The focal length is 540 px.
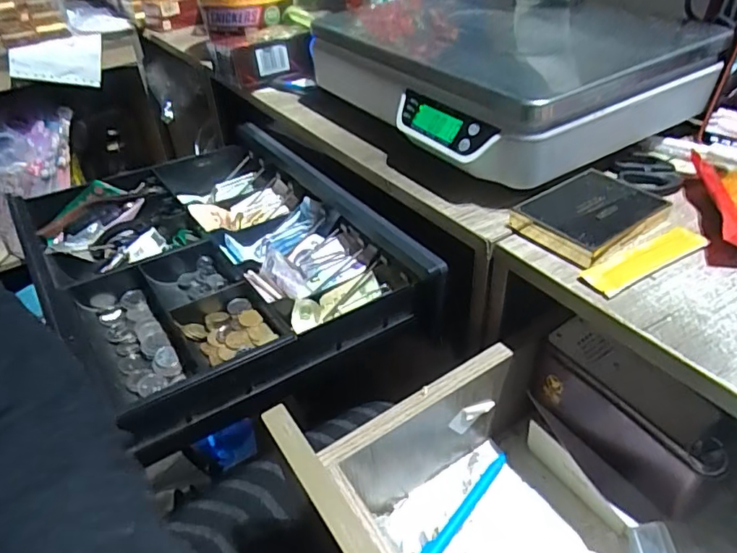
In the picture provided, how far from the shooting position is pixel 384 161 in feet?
1.704

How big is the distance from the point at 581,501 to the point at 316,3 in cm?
102.7

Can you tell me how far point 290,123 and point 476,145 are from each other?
303 mm

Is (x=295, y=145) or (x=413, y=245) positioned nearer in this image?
(x=413, y=245)

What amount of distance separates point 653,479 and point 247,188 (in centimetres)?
54.1

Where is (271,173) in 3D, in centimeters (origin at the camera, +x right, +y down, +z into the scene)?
(-12.2, -13.0, 68.8)

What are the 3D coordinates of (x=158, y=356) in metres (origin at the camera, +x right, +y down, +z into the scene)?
(-0.170, 0.064, 0.439)

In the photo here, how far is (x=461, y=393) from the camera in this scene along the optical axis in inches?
16.11

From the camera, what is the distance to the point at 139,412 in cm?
37.1

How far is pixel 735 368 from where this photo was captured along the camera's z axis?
0.982ft

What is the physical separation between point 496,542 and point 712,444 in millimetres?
173

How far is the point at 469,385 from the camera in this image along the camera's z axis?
40.9cm

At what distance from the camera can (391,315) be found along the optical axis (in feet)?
1.531

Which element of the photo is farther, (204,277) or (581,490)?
(204,277)

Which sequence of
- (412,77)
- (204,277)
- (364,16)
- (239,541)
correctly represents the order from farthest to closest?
(364,16)
(204,277)
(412,77)
(239,541)

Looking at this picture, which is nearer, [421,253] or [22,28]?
[421,253]

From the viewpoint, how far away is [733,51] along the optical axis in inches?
18.18

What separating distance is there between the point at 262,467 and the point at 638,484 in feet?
0.988

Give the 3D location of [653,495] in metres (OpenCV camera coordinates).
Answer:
(0.203, 0.156, 0.387)

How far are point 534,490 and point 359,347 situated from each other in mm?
182

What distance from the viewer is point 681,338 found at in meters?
0.319

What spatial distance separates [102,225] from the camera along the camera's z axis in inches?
24.13

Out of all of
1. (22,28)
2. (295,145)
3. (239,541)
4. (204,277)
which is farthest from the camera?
(22,28)
